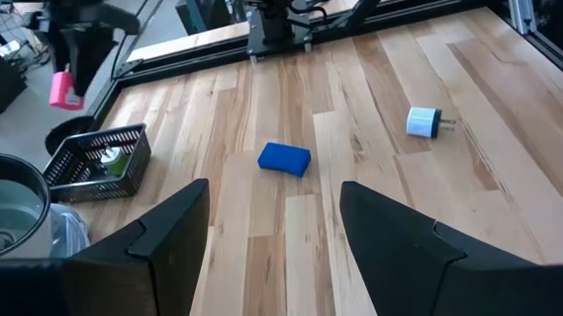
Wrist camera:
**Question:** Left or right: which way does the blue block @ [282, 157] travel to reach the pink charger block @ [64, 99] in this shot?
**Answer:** Left

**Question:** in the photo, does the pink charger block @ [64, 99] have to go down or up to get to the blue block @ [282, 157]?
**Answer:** Down

